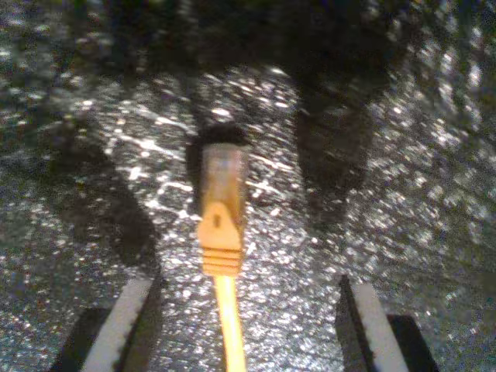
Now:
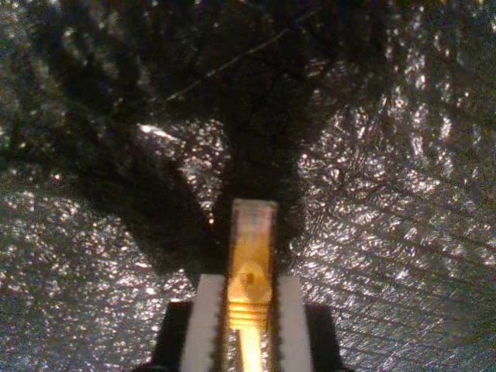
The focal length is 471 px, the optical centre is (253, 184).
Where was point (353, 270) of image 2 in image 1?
[376, 227]
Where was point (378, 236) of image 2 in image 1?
[401, 191]
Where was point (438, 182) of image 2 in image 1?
[462, 133]
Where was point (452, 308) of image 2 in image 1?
[475, 275]
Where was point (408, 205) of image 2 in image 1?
[431, 157]
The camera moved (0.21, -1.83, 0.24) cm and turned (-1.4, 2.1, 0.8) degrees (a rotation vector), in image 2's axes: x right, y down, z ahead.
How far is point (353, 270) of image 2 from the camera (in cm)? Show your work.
In image 1: (376, 227)
Lens distortion: small
Corrected for the turn = (376, 227) rotated by (1.4, -2.1, -0.8) degrees = (358, 214)
Parallax in y = 214 - 270 = -56 px
Pixels from centre = 214 - 184 = 30 px
Depth = (focal length * move down - pixels from centre * move ahead) / parallax = (471 * (-1.83) - 30 * 0.24) / (-56) = (-861.93 - 7.2) / (-56) = -869.13 / (-56) = 15.5 cm
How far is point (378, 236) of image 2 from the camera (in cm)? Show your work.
In image 1: (401, 191)
Lens distortion: small
Corrected for the turn = (401, 191) rotated by (1.4, -2.1, -0.8) degrees = (382, 178)
Parallax in y = 178 - 236 = -58 px
Pixels from centre = 178 - 184 = -6 px
Depth = (focal length * move down - pixels from centre * move ahead) / parallax = (471 * (-1.83) - (-6) * 0.24) / (-58) = (-861.93 - (-1.44)) / (-58) = -860.49 / (-58) = 14.8 cm
